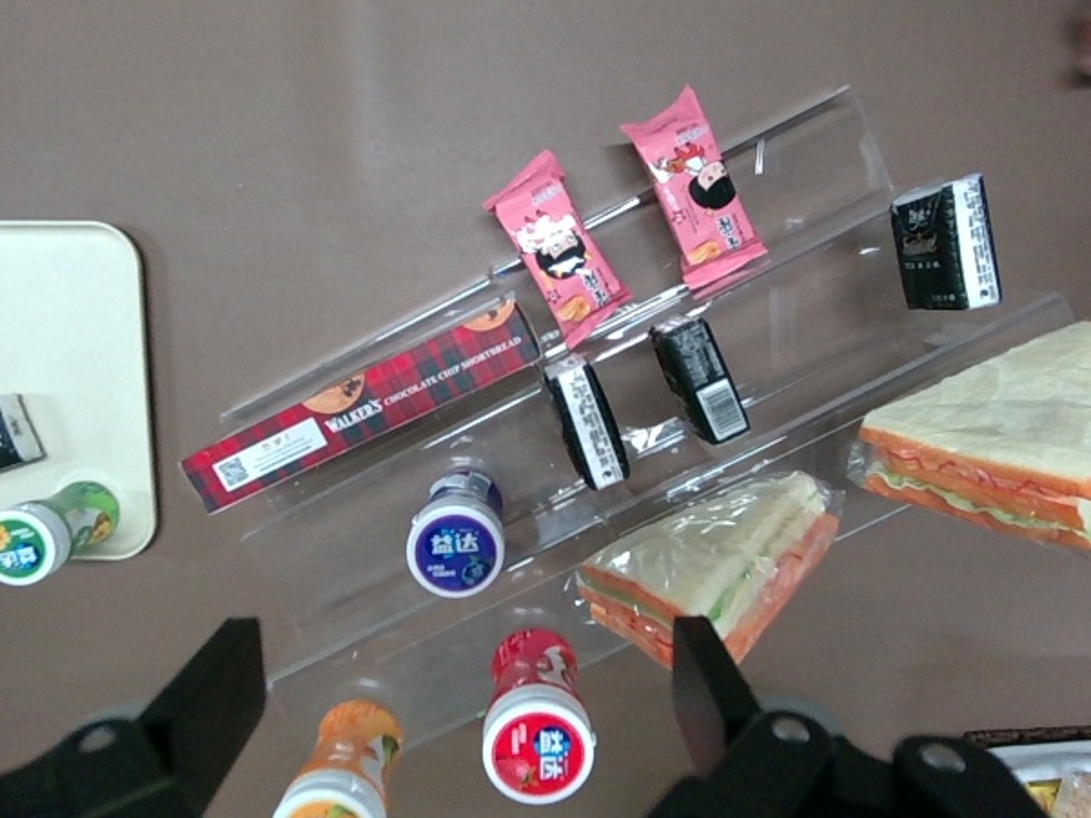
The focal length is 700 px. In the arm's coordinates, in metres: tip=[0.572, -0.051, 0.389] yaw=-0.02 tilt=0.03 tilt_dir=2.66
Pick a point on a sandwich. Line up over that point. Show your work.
Sandwich: pixel (725, 559)
Going straight down, the gripper lands at: (519, 396)
Offset right in the image ≈ 0.104 m
Offset up in the image ≈ -0.056 m
Image right, in the arm's axes = (cos(yaw), sin(yaw)) = (cos(-0.02), sin(-0.02)) = (1.000, -0.020)
Image up, in the arm's axes = (-sin(yaw), cos(yaw)) = (0.020, 1.000)
Move = offset right × image right + offset up × image up = 0.104 × (1.000, -0.020) + (-0.056) × (0.020, 1.000) = (0.103, -0.058) m
Goal = tip + move = (0.572, -0.051) + (0.103, -0.058) = (0.675, -0.109) m
Length of the move = √(0.103² + (-0.058)²) = 0.118 m
Lined up before moving (within 0.02 m)? 0.118 ≥ 0.02, so no
